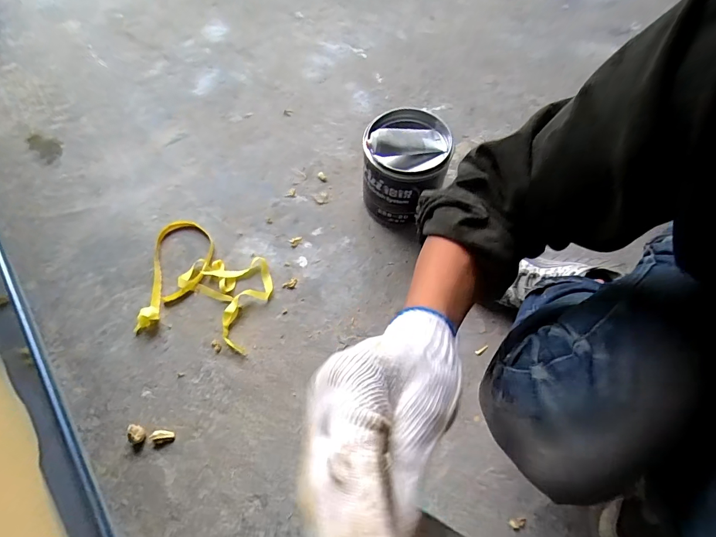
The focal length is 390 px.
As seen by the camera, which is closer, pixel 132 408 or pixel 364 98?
pixel 132 408

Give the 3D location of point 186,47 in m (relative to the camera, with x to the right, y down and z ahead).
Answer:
(-0.441, -0.569, 1.013)

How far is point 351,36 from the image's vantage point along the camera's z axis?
102.2cm

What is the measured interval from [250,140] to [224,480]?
675mm

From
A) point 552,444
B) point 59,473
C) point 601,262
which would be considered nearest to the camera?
point 59,473

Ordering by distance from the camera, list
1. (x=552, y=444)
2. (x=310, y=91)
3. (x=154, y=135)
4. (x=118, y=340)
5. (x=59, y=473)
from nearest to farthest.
(x=59, y=473), (x=552, y=444), (x=118, y=340), (x=154, y=135), (x=310, y=91)

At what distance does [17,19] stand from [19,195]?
1.930ft

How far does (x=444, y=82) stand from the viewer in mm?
989

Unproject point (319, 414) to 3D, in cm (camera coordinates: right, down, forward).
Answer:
(-1.9, 7.1, 19.3)

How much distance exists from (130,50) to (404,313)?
108.7cm

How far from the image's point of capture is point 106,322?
27.16 inches

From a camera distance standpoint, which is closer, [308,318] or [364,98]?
[308,318]

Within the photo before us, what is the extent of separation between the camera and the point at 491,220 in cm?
34.0

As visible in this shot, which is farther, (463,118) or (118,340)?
(463,118)

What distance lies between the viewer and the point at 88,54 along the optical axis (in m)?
0.98

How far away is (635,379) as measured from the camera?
292 millimetres

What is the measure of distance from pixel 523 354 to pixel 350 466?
0.763 feet

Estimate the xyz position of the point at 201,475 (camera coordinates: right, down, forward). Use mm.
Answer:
(-235, 310, 589)

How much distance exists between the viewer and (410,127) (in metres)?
0.69

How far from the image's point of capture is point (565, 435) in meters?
0.28

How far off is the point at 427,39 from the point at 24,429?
1.11 metres

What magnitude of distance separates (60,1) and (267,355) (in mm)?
1137

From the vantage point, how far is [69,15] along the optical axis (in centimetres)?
103.3
